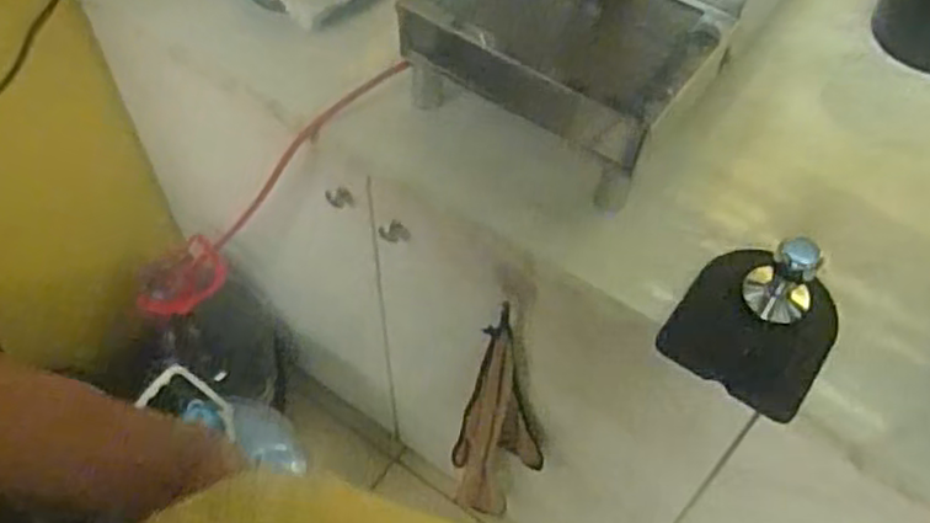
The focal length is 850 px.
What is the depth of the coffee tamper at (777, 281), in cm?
74.2
